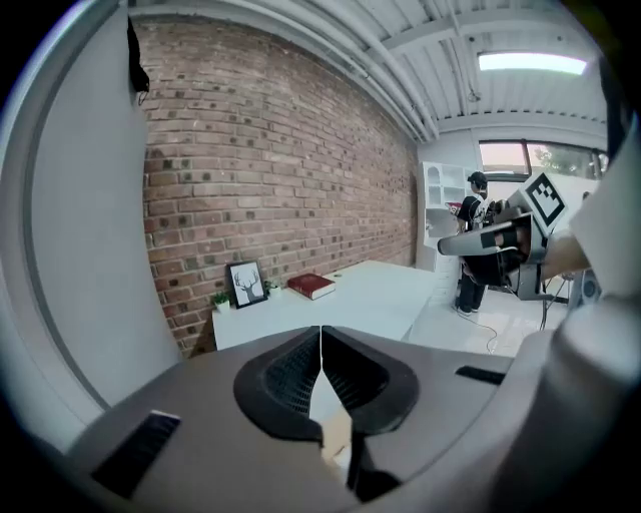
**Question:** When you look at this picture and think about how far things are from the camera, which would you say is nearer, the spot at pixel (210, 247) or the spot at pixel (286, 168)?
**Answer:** the spot at pixel (210, 247)

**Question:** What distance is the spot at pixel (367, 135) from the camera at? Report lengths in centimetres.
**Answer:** 117.9 centimeters

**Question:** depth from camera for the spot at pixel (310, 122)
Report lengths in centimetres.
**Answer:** 78.0 centimeters

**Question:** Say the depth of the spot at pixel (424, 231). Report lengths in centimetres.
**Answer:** 196.1 centimeters

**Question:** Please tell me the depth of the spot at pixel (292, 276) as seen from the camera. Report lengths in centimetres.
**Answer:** 85.7 centimeters

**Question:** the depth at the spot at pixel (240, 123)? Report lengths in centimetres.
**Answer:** 53.3 centimeters

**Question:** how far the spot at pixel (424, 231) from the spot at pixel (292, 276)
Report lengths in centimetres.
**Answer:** 205.3 centimeters

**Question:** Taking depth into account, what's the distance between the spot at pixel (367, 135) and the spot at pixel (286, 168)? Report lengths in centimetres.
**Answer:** 100.7 centimeters

